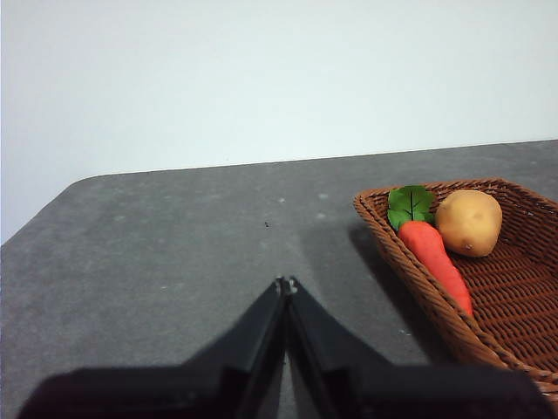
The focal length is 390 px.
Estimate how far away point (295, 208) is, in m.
0.566
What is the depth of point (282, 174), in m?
0.707
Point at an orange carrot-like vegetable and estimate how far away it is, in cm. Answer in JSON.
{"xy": [419, 236], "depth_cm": 38.0}
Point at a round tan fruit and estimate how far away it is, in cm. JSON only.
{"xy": [469, 214], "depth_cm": 38.2}
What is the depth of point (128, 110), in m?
0.697
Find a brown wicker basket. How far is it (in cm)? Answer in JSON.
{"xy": [512, 283], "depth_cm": 36.3}
